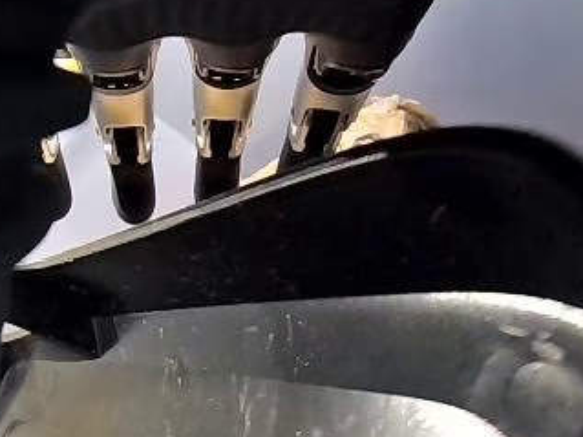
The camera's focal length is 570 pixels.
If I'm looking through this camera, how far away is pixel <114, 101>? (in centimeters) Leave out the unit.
13.1
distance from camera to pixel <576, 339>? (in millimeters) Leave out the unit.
118
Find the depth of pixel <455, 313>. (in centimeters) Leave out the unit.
12.7
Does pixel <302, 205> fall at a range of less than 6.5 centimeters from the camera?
no
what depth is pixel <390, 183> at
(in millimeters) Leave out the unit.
97
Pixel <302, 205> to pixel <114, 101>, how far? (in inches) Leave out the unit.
2.1
